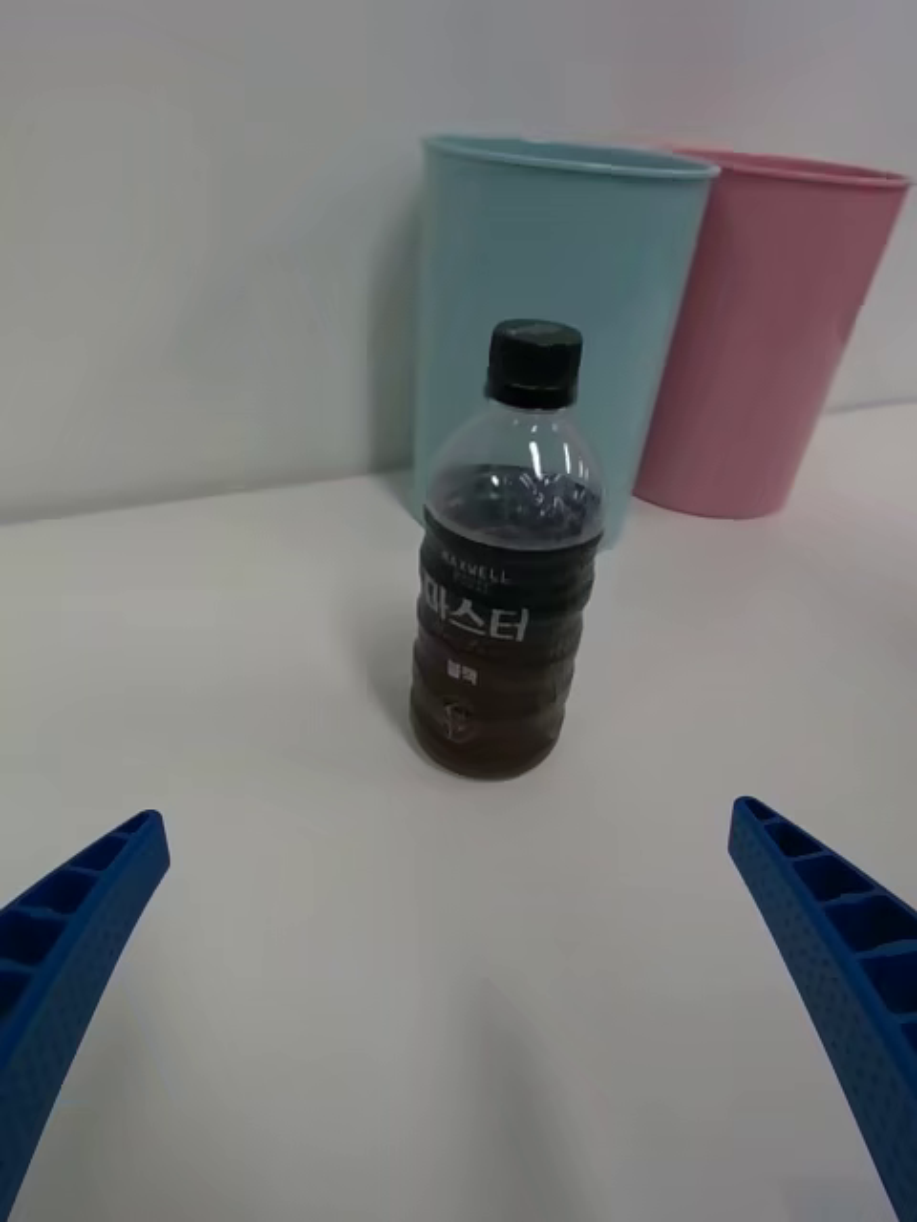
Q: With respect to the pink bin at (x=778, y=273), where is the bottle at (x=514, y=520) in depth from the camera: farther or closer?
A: Closer.
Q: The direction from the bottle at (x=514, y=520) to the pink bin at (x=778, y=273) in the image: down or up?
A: Up.
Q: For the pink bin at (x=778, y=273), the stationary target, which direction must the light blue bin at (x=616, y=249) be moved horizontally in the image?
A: Right.
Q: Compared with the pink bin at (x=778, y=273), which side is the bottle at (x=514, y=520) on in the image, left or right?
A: Left.
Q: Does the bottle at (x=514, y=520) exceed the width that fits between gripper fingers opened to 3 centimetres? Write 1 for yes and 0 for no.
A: 1
